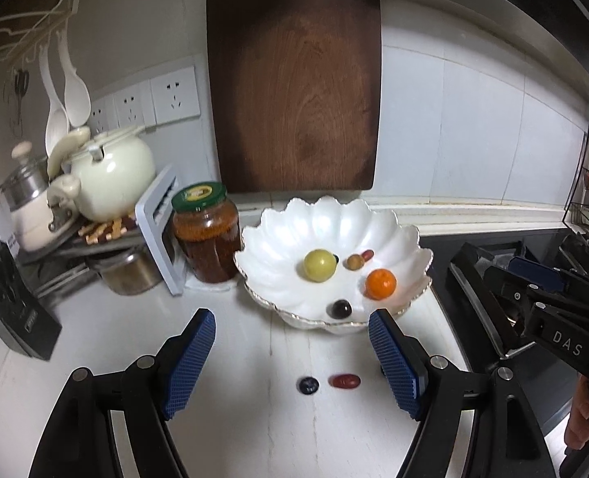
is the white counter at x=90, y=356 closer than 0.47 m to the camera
Yes
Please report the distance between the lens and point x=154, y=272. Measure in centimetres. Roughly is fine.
Close to 38 cm.
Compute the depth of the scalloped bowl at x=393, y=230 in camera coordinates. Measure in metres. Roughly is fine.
Close to 0.42 m.
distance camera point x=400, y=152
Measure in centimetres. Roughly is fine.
That's 43 cm.
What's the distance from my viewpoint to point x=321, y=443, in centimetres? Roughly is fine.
It's about 20 cm away.
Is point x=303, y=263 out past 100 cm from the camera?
No
